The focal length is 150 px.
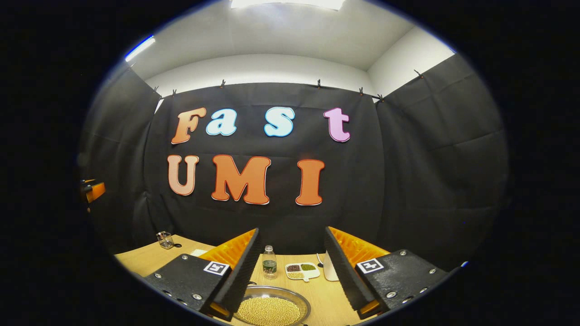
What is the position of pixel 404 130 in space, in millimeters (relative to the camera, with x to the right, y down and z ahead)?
(760, -276, 708)

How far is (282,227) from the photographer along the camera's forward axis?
2.653 ft

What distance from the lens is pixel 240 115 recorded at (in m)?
0.89

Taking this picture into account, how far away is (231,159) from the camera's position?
82.5cm

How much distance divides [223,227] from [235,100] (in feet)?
3.28

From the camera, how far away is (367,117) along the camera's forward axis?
934 millimetres

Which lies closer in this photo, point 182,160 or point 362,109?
point 182,160

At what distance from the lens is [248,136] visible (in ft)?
2.84

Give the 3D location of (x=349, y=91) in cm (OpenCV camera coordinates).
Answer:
(48.7, -70.0, 96.8)

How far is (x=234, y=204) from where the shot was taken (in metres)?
0.80

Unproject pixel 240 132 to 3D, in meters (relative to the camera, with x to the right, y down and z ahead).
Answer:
(-0.316, -0.246, 0.866)

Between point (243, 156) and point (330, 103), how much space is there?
747 mm

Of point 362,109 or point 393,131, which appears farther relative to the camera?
point 362,109

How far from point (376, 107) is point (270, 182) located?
106.3 centimetres

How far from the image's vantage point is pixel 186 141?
2.722ft

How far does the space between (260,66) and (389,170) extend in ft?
6.20

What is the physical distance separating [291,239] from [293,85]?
1229 mm

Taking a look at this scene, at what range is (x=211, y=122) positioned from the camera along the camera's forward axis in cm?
85.9

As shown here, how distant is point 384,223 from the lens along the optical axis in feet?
2.48

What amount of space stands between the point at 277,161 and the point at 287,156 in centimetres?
6.8
